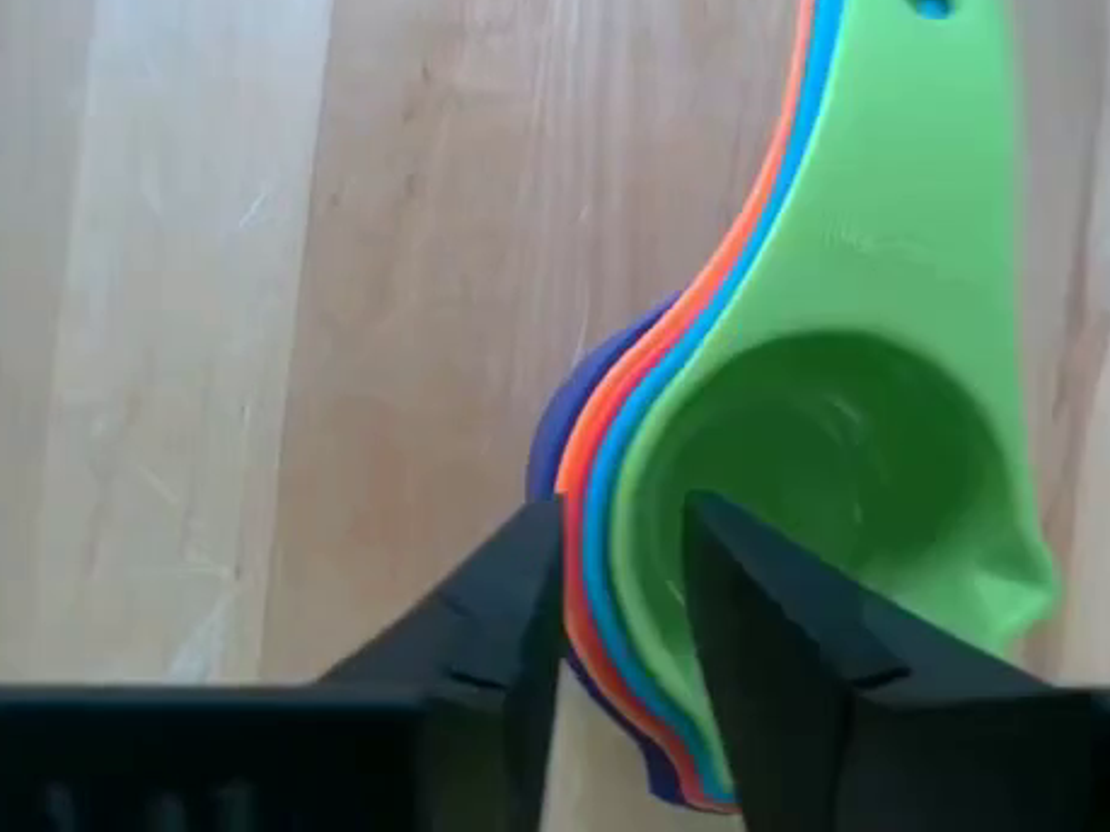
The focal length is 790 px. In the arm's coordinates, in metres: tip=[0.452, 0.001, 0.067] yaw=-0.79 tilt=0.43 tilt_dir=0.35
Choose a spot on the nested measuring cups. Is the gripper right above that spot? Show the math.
Nested measuring cups: at (816, 448)
Spot straight below the gripper: (624, 538)
Error right in the image ≈ 0.040 m
Error up in the image ≈ 0.011 m
Image right, in the arm's axes = (cos(yaw), sin(yaw)) = (cos(-0.79), sin(-0.79)) = (0.704, -0.710)
Image up, in the arm's axes = (-sin(yaw), cos(yaw)) = (0.710, 0.704)
Move = error right · image right + error up · image up = 0.040 · (0.704, -0.710) + 0.011 · (0.710, 0.704) = (0.036, -0.021) m
New position = tip + move = (0.452, 0.001) + (0.036, -0.021) = (0.488, -0.020) m
Distance to move = √(0.036² + (-0.021)²) = 0.042 m
Lined up (within 0.02 m)? 0.042 ≥ 0.02, so no
